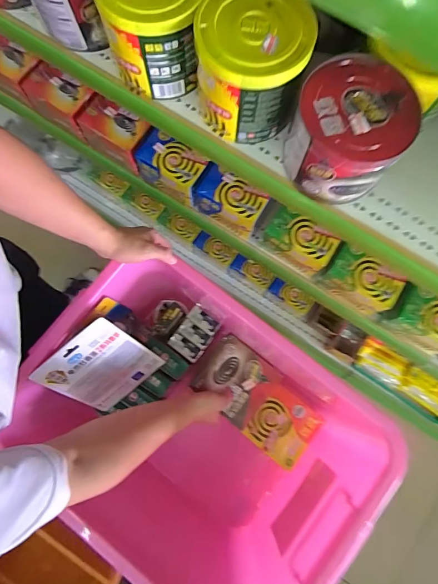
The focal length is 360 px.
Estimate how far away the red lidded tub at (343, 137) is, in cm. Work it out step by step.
Opposite edges: (351, 53), (351, 202)
Physical size ~ 18.2 cm
Size in the image = 202 - 53 = 149 px
Distance from the camera = focal length * physical size / size in the image = 360 * 18.2 / 149 = 44.0 cm
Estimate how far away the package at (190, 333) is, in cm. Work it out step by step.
Opposite edges: (209, 313), (179, 354)
Physical size ~ 10.2 cm
Size in the image = sqrt((209 - 179)**2 + (354 - 313)**2) = 51 px
Distance from the camera = focal length * physical size / size in the image = 360 * 10.2 / 51 = 72.0 cm
